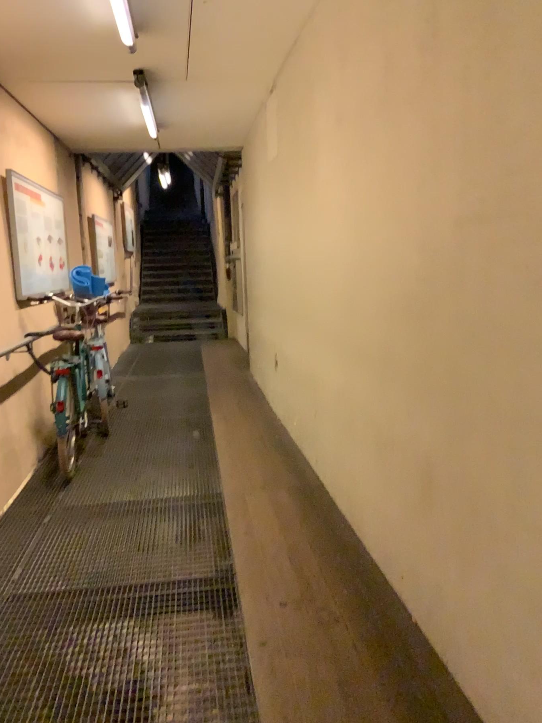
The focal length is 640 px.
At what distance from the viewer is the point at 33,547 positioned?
306cm

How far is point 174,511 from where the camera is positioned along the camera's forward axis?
3452 mm

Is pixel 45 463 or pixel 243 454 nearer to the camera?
pixel 45 463

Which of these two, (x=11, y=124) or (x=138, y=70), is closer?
(x=138, y=70)

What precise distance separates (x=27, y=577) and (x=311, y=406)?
1.85m

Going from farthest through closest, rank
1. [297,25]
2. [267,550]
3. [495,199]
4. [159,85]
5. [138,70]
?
[159,85] → [138,70] → [297,25] → [267,550] → [495,199]

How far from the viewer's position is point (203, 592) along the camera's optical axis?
8.46 ft

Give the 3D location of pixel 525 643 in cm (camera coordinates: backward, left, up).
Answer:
(-153, -60, -67)

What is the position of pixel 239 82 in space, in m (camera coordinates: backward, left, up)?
(-4.33, 0.21, 1.91)

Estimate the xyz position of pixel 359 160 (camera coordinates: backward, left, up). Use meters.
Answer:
(-2.66, -0.37, 0.84)

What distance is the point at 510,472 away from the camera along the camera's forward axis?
1.56 metres

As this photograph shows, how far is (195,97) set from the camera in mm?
4668

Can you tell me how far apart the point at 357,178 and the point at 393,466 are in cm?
122

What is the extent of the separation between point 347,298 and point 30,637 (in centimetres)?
190

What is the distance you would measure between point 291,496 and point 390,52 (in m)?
2.34

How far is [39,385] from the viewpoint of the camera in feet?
14.2

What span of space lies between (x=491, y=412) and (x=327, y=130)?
2.02 meters

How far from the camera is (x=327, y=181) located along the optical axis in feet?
10.6

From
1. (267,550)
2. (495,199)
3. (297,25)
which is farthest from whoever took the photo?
(297,25)

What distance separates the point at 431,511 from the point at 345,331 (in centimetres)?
117

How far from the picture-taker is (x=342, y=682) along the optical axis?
2.01 metres

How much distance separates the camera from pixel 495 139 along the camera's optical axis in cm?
154

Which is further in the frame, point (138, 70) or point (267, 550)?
point (138, 70)
